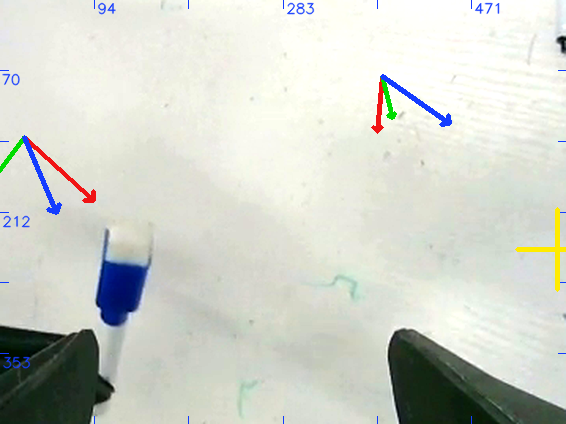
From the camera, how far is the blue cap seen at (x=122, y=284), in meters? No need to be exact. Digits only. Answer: 0.16
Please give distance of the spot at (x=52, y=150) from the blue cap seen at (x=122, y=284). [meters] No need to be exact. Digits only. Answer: 0.34
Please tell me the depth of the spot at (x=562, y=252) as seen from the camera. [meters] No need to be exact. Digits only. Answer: 0.23
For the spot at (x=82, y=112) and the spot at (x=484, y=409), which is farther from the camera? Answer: spot at (x=82, y=112)
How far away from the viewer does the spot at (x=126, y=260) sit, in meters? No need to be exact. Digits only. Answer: 0.16
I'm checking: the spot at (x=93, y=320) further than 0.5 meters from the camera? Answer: No
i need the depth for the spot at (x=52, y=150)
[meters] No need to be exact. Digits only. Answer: 0.47
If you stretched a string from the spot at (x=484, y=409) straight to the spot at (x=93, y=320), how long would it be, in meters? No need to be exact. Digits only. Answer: 0.38
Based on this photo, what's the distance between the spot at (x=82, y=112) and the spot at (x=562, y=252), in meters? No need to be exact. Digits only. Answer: 0.33
